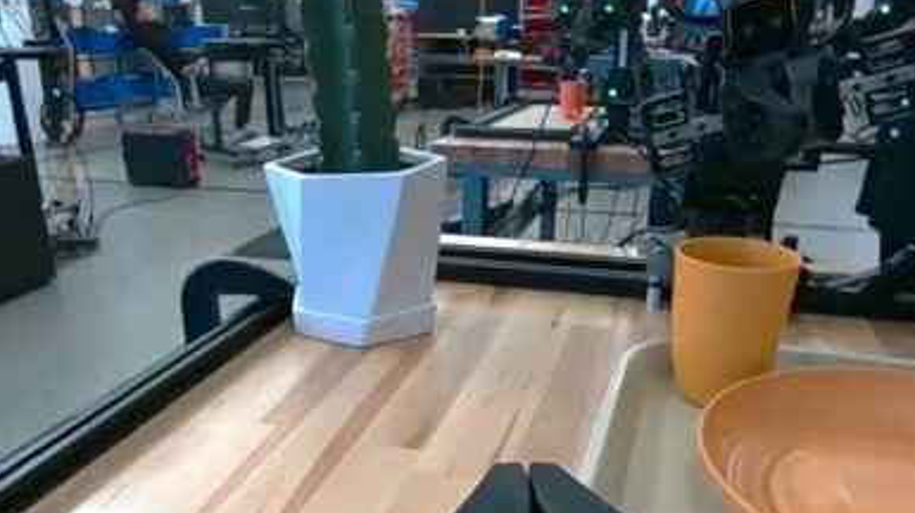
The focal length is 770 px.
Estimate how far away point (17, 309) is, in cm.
334.6
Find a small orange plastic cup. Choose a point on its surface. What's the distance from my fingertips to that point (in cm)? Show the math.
Where the fingertips would meet: at (532, 502), depth ≈ 11.0 cm
Small orange plastic cup: at (733, 274), depth ≈ 46.8 cm
Forward = object depth - fingertip depth = 46.8 - 11.0 = 35.8 cm
Right of the fingertips ≈ 15.5 cm
Down from the fingertips ≈ -7.6 cm
Total distance = sqrt(forward^2 + right^2 + down^2) = sqrt(35.8^2 + 15.5^2 + (-7.6)^2) = 39.7 cm
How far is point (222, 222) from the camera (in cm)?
475.2
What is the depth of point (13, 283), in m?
3.408
